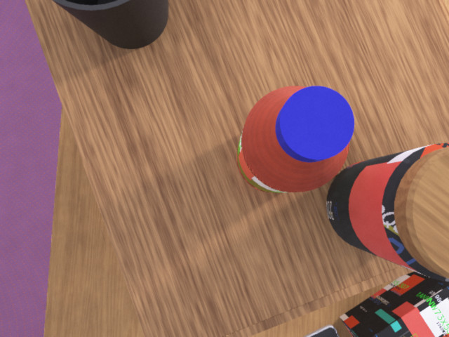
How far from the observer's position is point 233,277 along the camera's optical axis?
0.275 meters

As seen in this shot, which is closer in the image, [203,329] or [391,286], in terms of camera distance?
[203,329]

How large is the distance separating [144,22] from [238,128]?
0.332 ft

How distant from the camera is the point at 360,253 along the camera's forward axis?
27.7 cm

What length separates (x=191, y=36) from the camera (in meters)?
0.288

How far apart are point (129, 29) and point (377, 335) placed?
1.517ft

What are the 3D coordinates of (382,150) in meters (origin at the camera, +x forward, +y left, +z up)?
(0.282, -0.124, 0.014)

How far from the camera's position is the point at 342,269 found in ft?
0.905

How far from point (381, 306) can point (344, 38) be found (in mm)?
404

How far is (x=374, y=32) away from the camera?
0.289 m

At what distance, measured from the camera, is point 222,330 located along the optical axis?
0.272 m

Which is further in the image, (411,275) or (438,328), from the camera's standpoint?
(411,275)

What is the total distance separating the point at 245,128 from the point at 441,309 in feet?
1.453

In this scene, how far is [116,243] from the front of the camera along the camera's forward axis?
277 millimetres

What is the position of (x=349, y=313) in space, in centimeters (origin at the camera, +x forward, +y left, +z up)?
(55.4, -19.3, -22.3)

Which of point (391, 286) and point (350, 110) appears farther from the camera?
point (391, 286)

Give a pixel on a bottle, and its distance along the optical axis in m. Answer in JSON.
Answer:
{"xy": [299, 134], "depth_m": 0.144}

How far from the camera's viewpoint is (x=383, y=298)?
536mm
